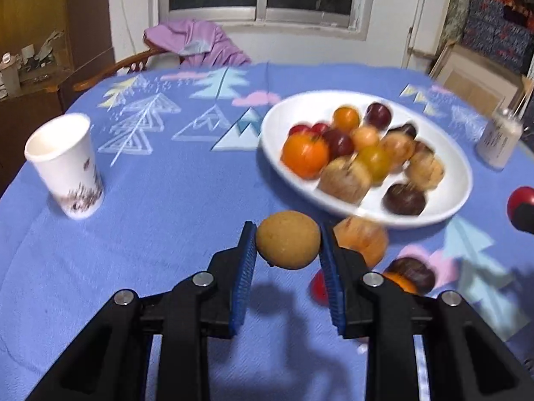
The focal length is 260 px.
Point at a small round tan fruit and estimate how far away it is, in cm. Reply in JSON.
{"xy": [287, 239], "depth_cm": 10.7}
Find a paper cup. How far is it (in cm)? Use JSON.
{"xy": [66, 183], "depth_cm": 17.2}
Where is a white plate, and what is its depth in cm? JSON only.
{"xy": [311, 107], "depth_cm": 36.4}
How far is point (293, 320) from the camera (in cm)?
16.1
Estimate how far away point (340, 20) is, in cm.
134.5
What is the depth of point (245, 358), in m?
0.136
